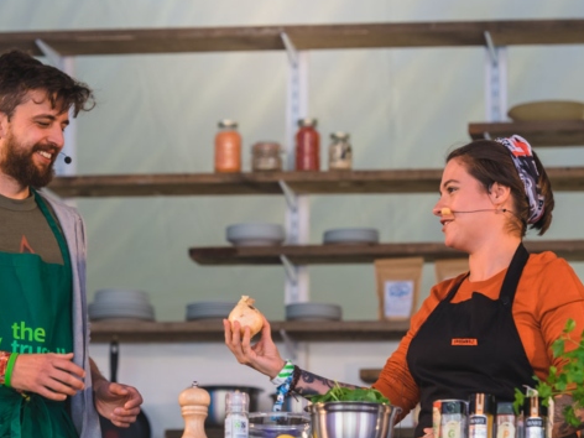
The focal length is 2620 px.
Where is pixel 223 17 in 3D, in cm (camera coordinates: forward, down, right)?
(1182, -91, -31)

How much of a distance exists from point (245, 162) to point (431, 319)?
19.4 feet

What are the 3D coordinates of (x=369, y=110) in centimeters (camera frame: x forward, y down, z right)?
(1171, -48, 35)

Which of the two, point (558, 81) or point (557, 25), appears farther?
point (558, 81)

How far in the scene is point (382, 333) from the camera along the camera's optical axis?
9.35 m

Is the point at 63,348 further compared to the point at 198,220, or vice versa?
the point at 198,220

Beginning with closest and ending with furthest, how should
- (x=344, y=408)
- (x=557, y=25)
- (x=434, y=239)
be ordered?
(x=344, y=408), (x=557, y=25), (x=434, y=239)

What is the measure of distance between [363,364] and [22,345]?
4547mm

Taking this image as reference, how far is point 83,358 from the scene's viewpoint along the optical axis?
5.35 m

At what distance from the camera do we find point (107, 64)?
11.9 meters

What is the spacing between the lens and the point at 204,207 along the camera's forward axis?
11754 millimetres

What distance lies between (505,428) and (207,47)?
6.31 metres

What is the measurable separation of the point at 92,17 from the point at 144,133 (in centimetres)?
58

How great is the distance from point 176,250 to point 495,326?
6.87m

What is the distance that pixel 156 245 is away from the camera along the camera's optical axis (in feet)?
38.3

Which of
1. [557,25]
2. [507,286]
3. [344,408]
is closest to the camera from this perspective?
[344,408]

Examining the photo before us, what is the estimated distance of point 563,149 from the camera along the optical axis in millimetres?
11732

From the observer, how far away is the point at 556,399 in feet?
14.9

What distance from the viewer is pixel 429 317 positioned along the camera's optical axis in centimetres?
519

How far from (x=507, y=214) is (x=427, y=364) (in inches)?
13.9

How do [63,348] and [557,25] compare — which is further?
[557,25]

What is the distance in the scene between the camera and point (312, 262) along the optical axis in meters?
9.77

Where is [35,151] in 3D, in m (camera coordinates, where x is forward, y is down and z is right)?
(5.30, -0.14, -0.52)
